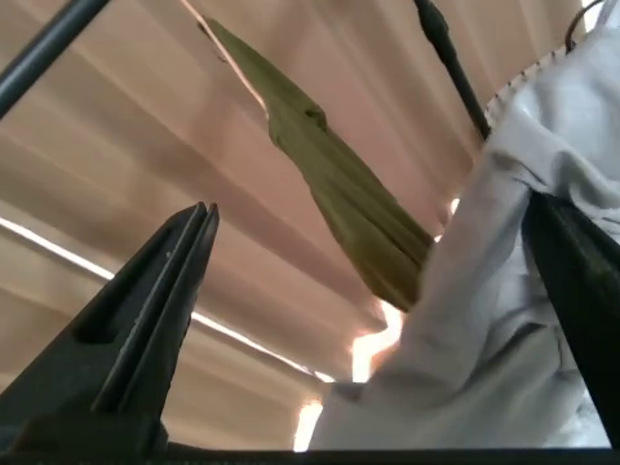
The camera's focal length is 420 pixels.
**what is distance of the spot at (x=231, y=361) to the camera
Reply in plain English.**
The spot at (x=231, y=361) sits about 1023 mm away.

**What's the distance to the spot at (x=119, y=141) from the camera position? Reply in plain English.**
The camera is 696 mm from the spot at (x=119, y=141).

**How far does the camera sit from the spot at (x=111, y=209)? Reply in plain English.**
746 mm.

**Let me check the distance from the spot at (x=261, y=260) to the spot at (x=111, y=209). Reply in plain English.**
About 316 mm apart.

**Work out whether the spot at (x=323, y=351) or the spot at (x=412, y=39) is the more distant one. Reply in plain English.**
The spot at (x=323, y=351) is further.

